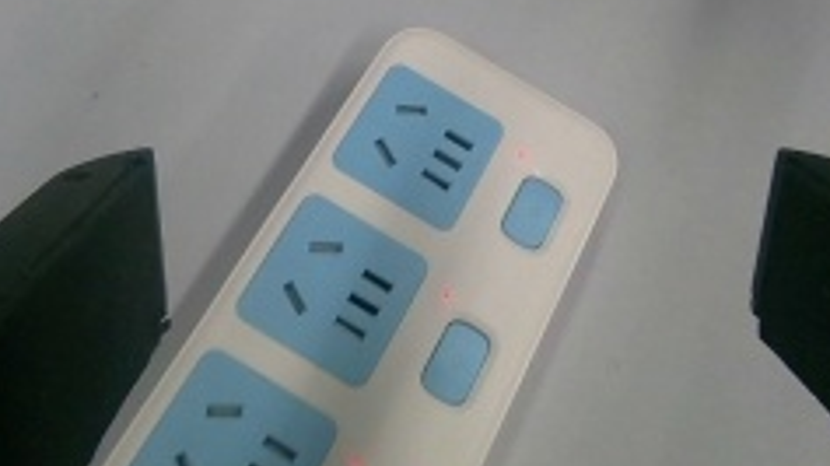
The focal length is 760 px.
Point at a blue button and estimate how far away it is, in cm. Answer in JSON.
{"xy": [457, 362], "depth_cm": 17.4}
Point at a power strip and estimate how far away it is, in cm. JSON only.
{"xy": [306, 443], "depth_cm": 16.4}
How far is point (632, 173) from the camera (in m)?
0.231
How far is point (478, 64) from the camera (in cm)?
20.2
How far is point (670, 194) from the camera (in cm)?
23.0
